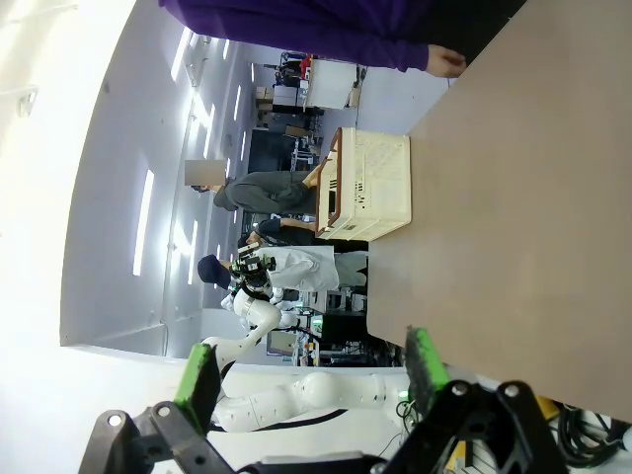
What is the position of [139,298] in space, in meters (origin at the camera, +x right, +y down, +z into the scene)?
(-1.603, 0.500, 2.923)

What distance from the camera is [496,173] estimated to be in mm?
556

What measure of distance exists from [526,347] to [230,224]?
19.077 ft

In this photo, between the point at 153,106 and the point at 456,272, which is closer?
the point at 456,272

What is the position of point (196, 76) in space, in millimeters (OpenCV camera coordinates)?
(-1413, -1957, 3686)

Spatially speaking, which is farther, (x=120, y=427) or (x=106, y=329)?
(x=106, y=329)

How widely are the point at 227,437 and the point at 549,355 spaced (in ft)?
5.748

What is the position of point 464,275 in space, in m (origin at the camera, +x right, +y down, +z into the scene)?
(0.286, 0.061, 0.644)

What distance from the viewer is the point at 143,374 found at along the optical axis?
1709 mm

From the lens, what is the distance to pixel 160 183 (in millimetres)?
3264

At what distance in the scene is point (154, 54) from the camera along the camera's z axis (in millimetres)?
2594

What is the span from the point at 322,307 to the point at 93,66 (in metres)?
2.659

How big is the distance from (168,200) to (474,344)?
355.0 cm

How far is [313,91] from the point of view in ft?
11.970

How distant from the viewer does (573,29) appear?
0.333 metres

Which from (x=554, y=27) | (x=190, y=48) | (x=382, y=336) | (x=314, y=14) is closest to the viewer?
(x=554, y=27)

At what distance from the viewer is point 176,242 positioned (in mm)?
3835

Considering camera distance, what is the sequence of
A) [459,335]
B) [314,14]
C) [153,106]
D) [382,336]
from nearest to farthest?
[459,335], [314,14], [382,336], [153,106]

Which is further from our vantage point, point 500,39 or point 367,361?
point 367,361

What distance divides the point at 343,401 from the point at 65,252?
1813 mm

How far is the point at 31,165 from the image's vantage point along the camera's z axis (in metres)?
1.738

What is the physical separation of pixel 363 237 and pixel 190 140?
11.328ft

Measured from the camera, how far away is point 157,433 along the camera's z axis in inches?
3.55
